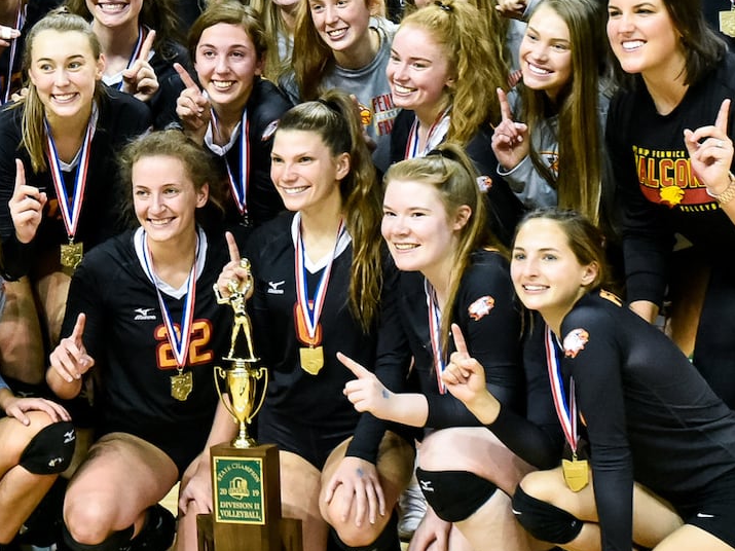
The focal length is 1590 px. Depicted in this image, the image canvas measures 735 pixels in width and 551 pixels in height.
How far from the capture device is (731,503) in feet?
11.2

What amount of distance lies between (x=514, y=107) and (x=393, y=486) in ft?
3.19

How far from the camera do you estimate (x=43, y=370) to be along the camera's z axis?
419 centimetres

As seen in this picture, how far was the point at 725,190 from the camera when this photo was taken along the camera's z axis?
3.25 metres

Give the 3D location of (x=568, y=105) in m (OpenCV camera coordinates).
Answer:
(0.47, -0.40, 3.83)

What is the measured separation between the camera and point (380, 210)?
395 cm

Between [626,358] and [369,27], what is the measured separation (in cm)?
137

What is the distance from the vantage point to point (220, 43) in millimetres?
4090

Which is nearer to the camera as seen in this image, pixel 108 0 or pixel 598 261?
pixel 598 261

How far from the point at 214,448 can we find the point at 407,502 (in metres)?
0.81

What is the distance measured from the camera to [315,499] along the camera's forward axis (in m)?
3.86

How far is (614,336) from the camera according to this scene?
340 cm

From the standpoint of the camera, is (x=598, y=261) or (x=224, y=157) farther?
(x=224, y=157)

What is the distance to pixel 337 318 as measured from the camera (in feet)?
12.7

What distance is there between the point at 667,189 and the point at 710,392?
44cm

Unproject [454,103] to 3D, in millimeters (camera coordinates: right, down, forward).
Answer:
(217, -431, 4011)

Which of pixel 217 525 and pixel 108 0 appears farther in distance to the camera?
pixel 108 0

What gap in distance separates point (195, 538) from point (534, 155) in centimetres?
126

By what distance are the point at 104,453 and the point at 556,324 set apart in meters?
1.20

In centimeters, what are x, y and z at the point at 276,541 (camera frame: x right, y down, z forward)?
(-21, 59, 359)

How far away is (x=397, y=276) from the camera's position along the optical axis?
3860mm
